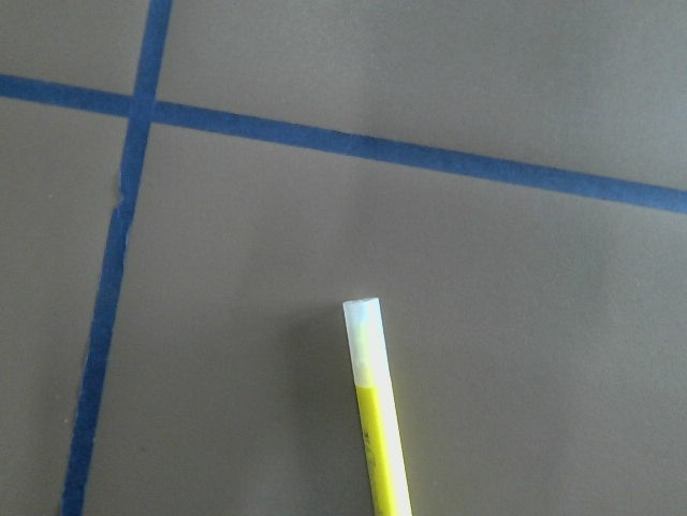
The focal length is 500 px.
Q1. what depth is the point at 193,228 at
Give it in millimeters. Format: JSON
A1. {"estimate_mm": 221}

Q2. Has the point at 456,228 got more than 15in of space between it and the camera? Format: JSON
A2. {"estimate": false}

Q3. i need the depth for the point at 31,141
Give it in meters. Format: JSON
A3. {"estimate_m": 0.221}

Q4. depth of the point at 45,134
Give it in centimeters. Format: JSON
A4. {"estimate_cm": 22.1}

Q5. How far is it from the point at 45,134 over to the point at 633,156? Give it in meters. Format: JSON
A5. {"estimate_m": 0.263}

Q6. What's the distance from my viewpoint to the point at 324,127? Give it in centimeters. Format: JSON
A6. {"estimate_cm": 22.1}

